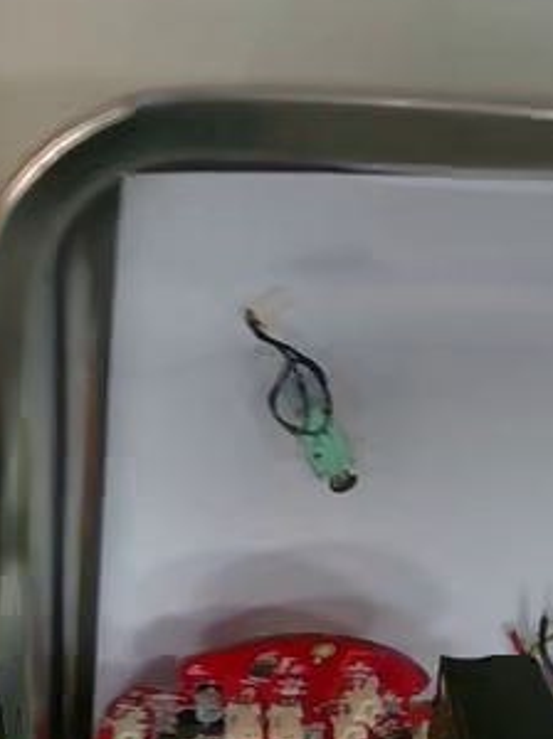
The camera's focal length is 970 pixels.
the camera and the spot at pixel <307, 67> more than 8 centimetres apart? yep
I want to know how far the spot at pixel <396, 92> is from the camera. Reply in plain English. The spot at pixel <396, 92> sits 19.8 centimetres from the camera.
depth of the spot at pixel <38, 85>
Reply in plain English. From the lens, the spot at pixel <38, 85> is about 18.2 centimetres away.
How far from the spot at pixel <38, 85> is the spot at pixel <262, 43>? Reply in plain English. Between the spot at pixel <262, 43> and the spot at pixel <38, 85>, the distance is 4.5 centimetres.
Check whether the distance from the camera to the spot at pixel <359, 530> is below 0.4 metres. yep
